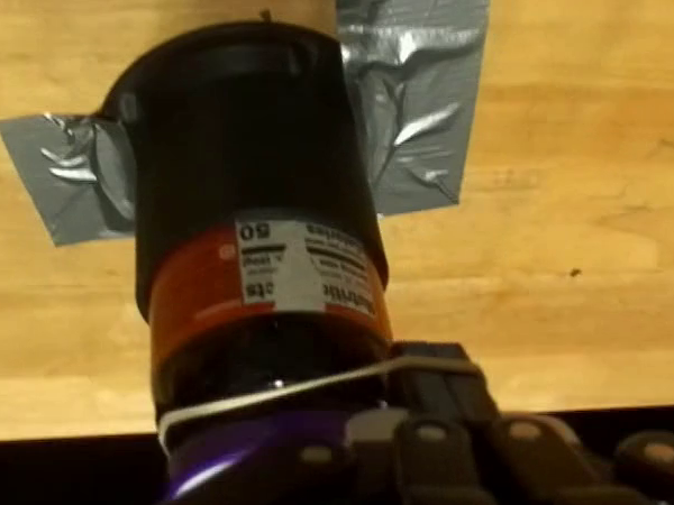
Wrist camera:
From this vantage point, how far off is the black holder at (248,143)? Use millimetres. 245 millimetres
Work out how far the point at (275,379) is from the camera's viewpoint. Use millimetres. 206 millimetres
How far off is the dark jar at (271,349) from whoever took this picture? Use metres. 0.210 metres
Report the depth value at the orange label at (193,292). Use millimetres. 220 millimetres
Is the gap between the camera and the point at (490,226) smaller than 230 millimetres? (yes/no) no
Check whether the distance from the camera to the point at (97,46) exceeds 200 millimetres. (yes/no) yes
